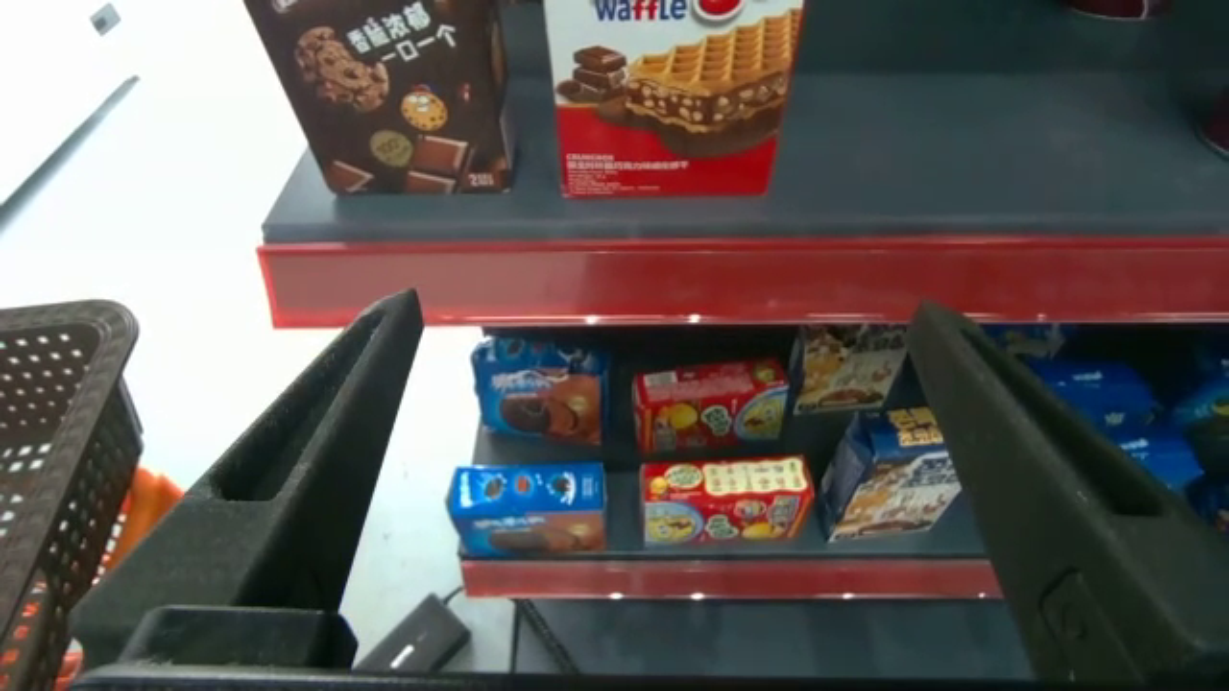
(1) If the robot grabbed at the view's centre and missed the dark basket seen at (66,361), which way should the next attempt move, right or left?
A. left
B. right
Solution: A
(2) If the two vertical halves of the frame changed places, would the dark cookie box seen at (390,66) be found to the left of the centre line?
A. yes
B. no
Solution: B
